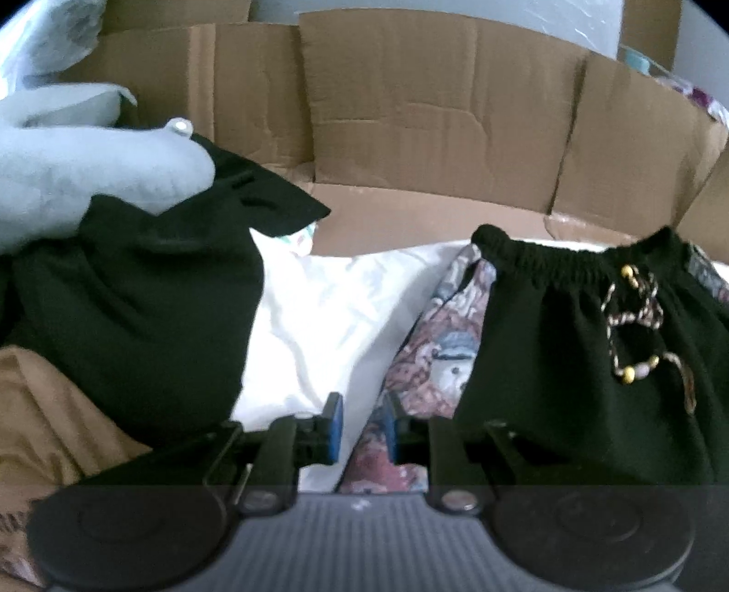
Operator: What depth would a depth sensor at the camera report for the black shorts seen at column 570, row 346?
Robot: approximately 20.5 cm
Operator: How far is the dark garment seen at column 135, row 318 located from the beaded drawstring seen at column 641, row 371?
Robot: approximately 33.1 cm
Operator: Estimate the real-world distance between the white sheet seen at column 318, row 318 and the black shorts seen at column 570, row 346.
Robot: approximately 17.7 cm
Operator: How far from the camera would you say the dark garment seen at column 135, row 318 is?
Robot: approximately 14.6 cm
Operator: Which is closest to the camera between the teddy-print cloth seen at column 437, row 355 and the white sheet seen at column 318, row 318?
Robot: the teddy-print cloth
